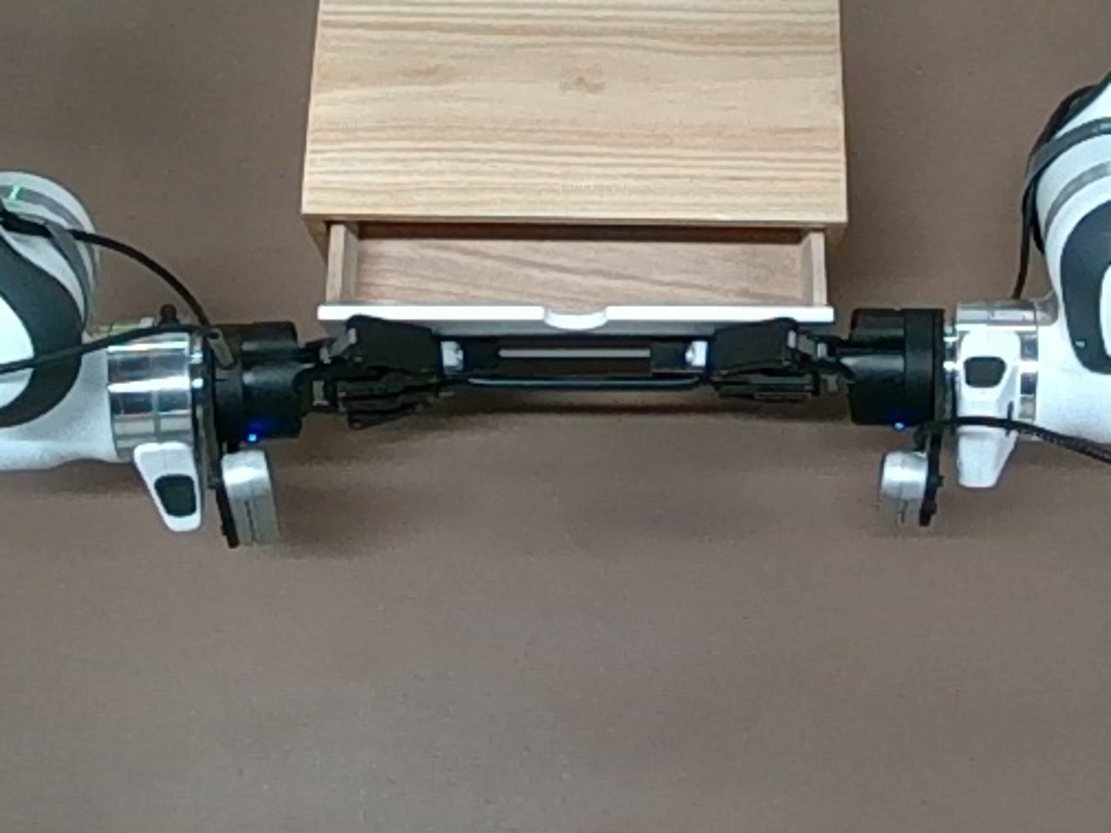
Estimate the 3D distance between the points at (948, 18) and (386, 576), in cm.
64.4
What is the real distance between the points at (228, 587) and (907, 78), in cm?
67.0
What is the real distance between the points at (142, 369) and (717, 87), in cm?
40.3
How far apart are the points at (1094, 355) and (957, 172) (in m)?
0.358
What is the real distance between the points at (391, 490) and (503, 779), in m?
0.223
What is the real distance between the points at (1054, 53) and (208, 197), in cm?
70.2
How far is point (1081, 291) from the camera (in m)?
0.806
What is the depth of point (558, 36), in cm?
95.3
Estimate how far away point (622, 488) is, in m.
1.071
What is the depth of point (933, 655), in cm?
103.1
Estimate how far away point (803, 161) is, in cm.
92.4
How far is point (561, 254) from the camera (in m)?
0.995
